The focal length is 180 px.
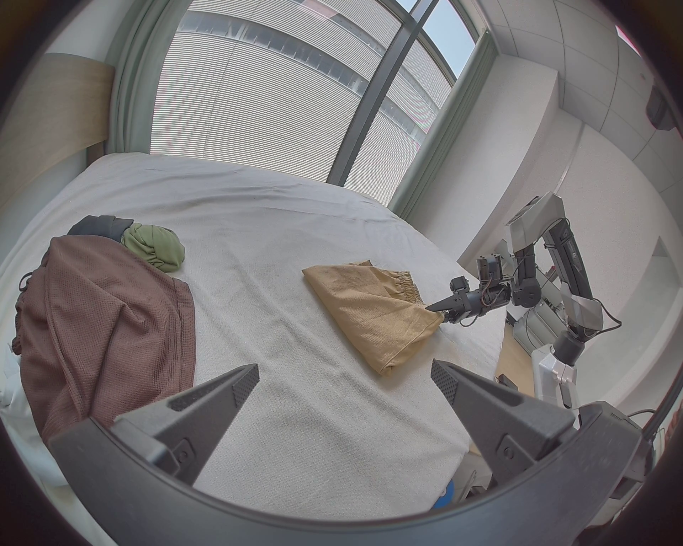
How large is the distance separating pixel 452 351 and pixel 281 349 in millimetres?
386

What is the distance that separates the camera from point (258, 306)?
279 mm

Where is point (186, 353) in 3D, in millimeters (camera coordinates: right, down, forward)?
(-185, 95, 169)

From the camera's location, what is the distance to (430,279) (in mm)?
641

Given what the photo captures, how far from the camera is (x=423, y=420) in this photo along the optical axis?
22.5 cm

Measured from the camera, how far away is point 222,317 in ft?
0.777

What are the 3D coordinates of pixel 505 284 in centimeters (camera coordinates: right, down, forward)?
(36.0, 2.2, 32.1)

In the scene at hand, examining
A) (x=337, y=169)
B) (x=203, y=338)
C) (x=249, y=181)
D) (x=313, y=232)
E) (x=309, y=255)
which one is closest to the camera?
(x=203, y=338)

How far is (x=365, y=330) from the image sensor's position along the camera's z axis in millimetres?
286

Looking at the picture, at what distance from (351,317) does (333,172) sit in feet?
4.844

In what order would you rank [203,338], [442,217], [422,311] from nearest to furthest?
[203,338], [422,311], [442,217]

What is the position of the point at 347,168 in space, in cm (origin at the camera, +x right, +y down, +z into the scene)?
(4.4, -86.4, 138.5)

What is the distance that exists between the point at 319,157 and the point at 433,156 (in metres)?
1.211

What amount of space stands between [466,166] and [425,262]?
167.9 cm

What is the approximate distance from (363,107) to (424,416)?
177.9 cm

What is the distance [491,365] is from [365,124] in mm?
1628

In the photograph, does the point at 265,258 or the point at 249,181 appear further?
the point at 249,181

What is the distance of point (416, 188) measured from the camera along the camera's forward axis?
181.6 centimetres

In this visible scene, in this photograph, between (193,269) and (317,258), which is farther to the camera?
(317,258)

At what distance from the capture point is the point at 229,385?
64mm

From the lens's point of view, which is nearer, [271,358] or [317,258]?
[271,358]

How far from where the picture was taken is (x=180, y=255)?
0.253m

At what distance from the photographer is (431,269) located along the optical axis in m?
0.729
